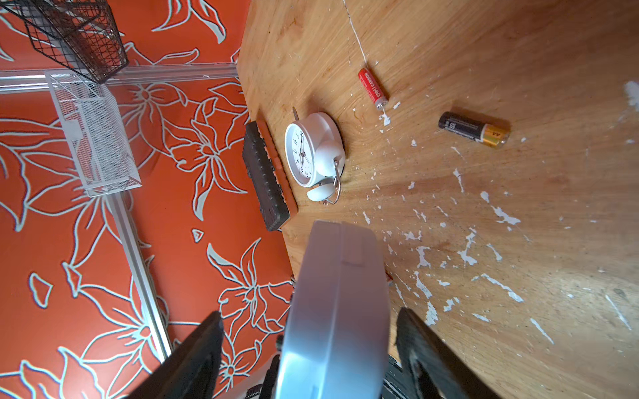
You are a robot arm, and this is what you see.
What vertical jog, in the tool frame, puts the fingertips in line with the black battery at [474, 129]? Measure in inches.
It's 2.1 inches up in the gripper's frame.
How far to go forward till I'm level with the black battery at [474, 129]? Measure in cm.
Around 11.4 centimetres forward.
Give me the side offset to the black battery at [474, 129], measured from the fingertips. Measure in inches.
It's 4.9 inches right.
